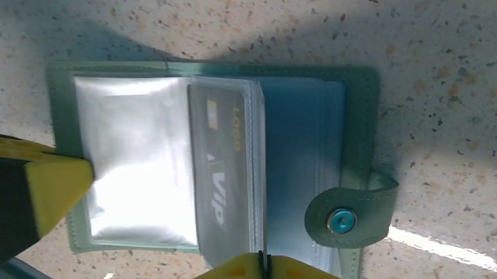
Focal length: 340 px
If the fingertips moved straight toward the grey credit card near (218, 169) and could travel 10 cm, would they reach it?
Answer: Yes
If you start at the grey credit card near (218, 169) and move toward the card holder near (358, 109) in the picture, do you go down or up?
Answer: up
Along the horizontal axis, is the end effector right of the card holder near (358, 109)?
Answer: No
